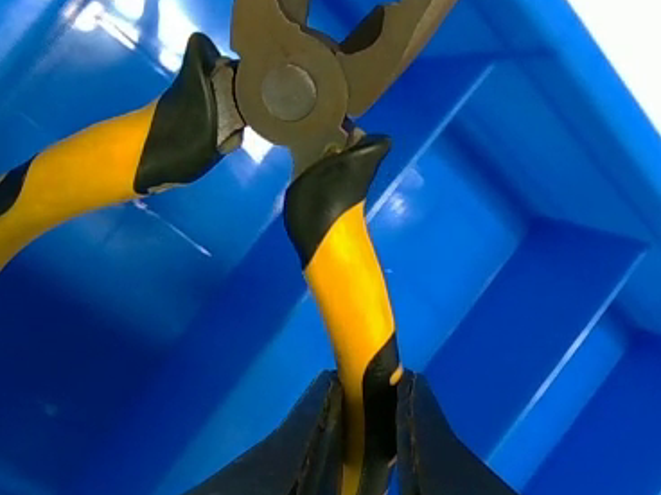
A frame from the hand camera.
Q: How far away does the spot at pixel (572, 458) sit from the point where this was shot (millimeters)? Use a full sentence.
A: The z-distance from the camera to the spot at pixel (572, 458) is 283 millimeters.
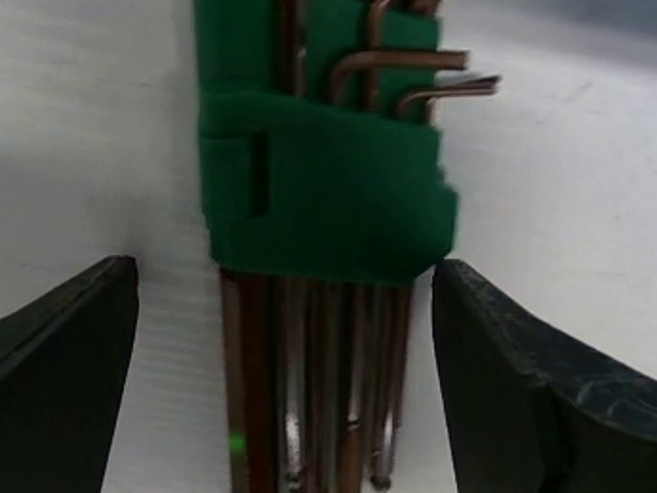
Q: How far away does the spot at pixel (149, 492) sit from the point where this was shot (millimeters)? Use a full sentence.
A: The z-distance from the camera to the spot at pixel (149, 492) is 179 millimeters.
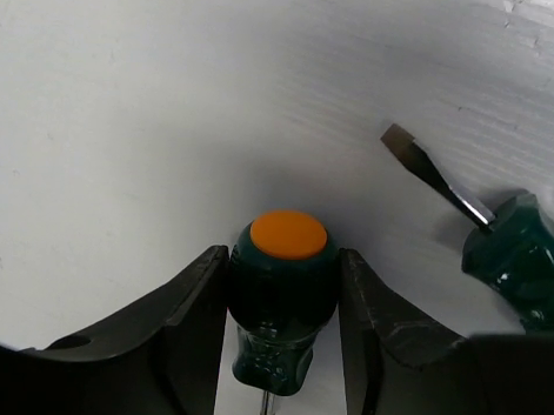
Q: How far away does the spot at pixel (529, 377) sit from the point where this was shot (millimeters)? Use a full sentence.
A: The z-distance from the camera to the spot at pixel (529, 377) is 31 millimeters.
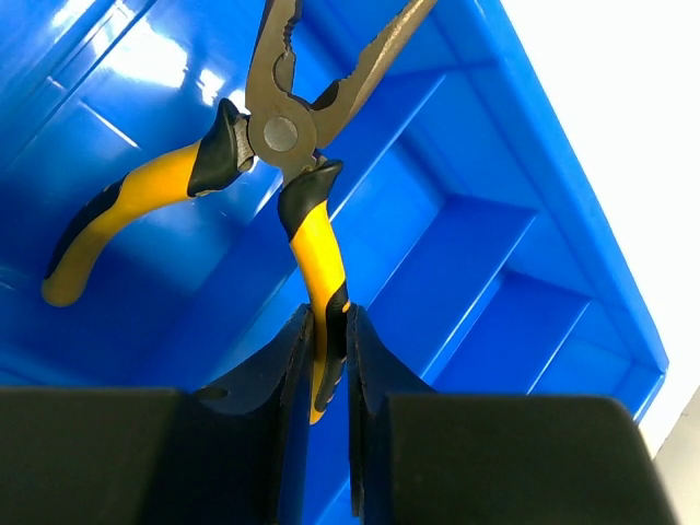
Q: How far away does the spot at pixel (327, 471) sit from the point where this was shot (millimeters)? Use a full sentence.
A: The z-distance from the camera to the spot at pixel (327, 471) is 190 millimeters.
